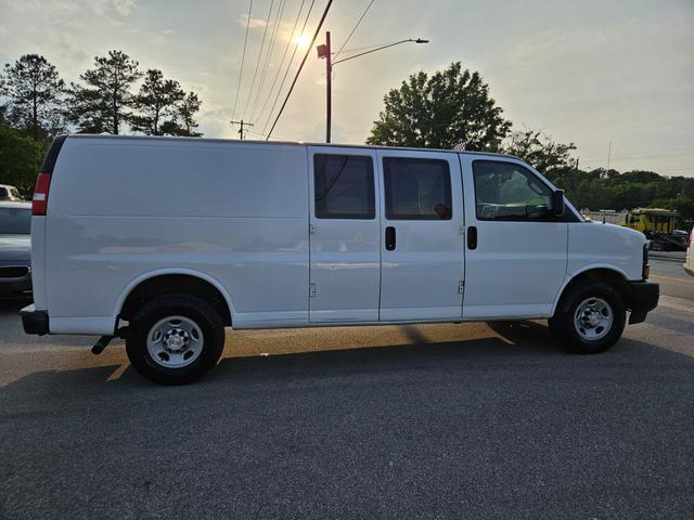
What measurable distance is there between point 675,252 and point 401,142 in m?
20.6

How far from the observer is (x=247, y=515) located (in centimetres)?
235

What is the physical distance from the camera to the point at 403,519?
7.64ft

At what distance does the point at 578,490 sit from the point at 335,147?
3.35m

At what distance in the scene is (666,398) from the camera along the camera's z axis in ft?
12.7

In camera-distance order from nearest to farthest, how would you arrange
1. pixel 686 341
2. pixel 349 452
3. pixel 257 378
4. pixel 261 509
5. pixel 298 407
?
pixel 261 509, pixel 349 452, pixel 298 407, pixel 257 378, pixel 686 341

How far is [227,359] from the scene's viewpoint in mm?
4887

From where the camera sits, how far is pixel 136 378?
429 cm

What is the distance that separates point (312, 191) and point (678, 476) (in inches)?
134

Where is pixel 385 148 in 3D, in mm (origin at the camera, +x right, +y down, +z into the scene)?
(388, -1120, 4555)

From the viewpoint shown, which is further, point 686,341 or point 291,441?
point 686,341

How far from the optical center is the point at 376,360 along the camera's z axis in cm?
488

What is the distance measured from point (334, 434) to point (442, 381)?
1416mm

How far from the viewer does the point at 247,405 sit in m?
3.69

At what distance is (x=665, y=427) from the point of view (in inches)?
132

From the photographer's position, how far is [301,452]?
2.98 meters

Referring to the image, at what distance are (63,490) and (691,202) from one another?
8097 cm

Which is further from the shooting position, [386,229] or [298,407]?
[386,229]

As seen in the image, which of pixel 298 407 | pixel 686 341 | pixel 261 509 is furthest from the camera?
pixel 686 341

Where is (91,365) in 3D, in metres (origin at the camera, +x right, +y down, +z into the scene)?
(-2.61, 1.08, 4.62)

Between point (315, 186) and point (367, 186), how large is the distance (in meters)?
0.52

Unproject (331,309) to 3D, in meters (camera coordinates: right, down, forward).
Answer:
(-0.15, 0.48, 4.42)
